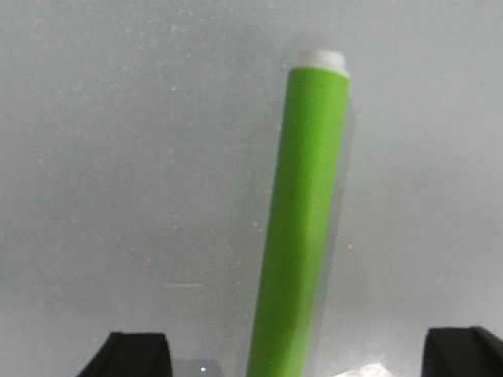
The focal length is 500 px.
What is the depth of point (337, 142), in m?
0.13
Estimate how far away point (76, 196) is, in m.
0.14
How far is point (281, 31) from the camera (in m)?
0.13
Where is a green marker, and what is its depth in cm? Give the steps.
Position in the image: (317, 84)
Endpoints: (267, 234), (323, 242)
Size in pixels = sqrt((323 - 267)^2 + (242 - 234)^2) = 57 px
Actual size ≈ 1.4 cm
Depth = focal length * actual size / size in pixels = 500 * 1.4 / 57 = 12.3 cm
